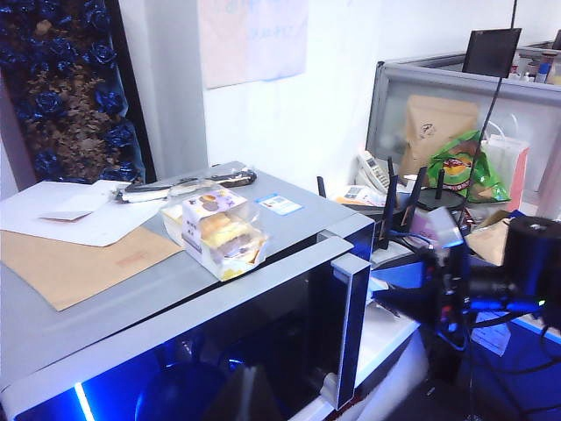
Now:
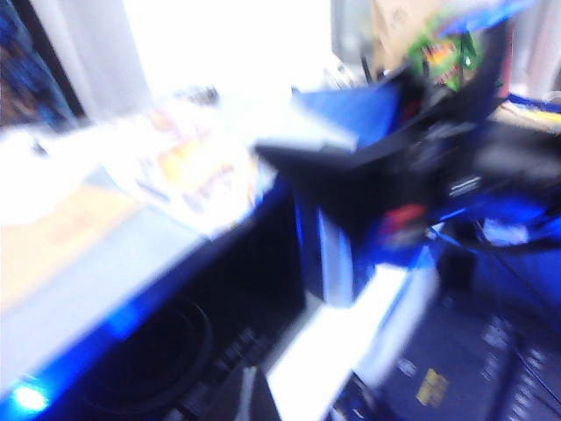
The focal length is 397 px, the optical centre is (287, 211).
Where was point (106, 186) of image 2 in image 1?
[160, 232]
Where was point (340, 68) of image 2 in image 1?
[370, 162]
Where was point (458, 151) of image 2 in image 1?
moved
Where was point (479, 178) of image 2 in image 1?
moved
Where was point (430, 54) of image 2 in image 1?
[449, 166]
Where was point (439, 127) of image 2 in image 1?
moved
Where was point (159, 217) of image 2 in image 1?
[191, 261]
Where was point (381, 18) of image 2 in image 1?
[412, 128]
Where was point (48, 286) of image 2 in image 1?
[110, 292]
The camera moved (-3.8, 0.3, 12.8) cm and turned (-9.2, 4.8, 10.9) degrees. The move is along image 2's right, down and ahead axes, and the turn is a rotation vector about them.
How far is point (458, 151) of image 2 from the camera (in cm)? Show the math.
Same point in image 1: it moved, so can't triangulate
Depth ≈ 19.5 cm
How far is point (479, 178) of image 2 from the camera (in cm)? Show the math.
Same point in image 1: it moved, so can't triangulate
Depth ≈ 19.8 cm
